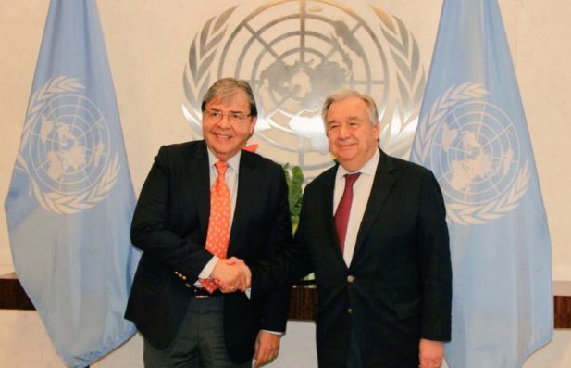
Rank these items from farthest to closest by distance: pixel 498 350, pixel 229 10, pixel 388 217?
1. pixel 229 10
2. pixel 498 350
3. pixel 388 217

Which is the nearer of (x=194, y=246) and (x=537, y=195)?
(x=194, y=246)

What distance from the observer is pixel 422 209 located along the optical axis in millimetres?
2392

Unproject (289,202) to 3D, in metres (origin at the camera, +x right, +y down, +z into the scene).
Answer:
(0.01, 0.07, 2.89)

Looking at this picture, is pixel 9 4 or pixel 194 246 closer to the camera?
pixel 194 246

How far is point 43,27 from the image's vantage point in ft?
12.1

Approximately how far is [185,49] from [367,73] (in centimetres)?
90

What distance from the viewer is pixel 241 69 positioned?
3540mm

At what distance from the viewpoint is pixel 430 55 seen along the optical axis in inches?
135

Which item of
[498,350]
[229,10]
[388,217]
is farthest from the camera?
[229,10]

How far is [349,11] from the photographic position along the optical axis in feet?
11.4

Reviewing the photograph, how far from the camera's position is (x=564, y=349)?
11.3 feet

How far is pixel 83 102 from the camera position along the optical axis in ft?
10.4

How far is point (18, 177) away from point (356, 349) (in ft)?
5.57

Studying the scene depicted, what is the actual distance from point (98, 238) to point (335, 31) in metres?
1.46

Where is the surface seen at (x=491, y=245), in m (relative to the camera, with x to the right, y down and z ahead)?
(0.84, 0.25, 2.92)

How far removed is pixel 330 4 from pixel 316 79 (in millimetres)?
363

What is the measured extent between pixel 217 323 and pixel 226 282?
0.22 metres

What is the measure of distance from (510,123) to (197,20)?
1.59m

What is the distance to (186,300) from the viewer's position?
2.54 meters

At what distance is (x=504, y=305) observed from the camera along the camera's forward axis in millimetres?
2894

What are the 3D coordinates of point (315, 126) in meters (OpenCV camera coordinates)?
(0.14, -0.28, 3.50)

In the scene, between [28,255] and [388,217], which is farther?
[28,255]
